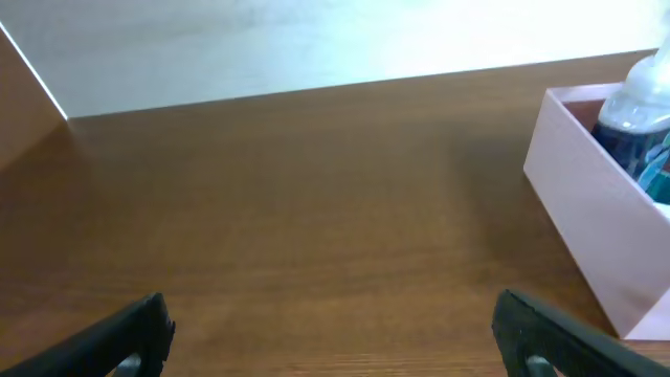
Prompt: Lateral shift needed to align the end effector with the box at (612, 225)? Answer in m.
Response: right by 0.185

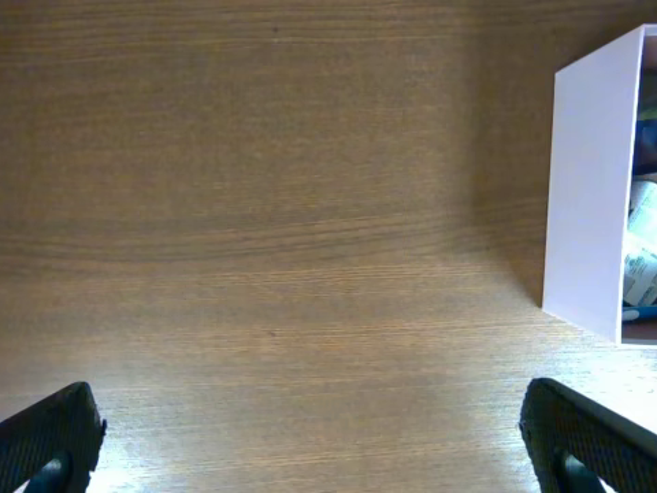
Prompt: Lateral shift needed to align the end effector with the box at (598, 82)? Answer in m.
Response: right by 0.185

